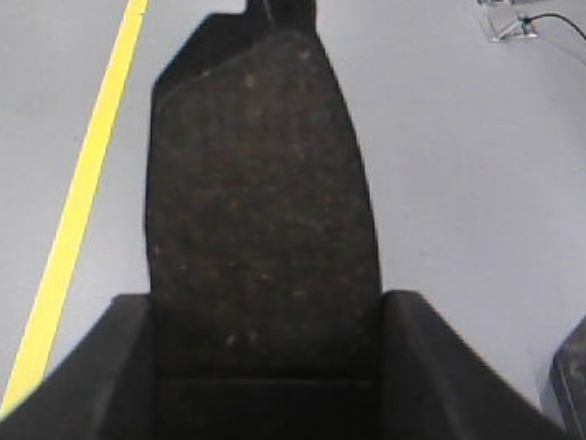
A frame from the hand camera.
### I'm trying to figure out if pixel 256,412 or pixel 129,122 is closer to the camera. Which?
Pixel 256,412.

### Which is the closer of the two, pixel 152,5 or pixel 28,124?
Pixel 28,124.

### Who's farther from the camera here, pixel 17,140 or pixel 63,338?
Pixel 17,140.

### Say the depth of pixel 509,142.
Roughly 5.6 ft.

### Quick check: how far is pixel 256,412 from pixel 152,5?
Roughly 7.3 ft.

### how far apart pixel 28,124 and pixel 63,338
Roughly 2.2 ft.

